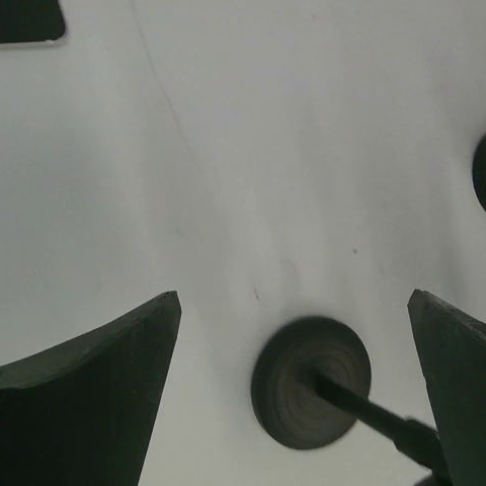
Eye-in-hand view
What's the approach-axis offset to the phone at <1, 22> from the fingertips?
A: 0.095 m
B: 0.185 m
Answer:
B
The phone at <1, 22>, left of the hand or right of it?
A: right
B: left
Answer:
B
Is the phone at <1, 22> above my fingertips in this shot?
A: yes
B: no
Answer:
A
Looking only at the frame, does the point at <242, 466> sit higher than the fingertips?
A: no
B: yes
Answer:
A
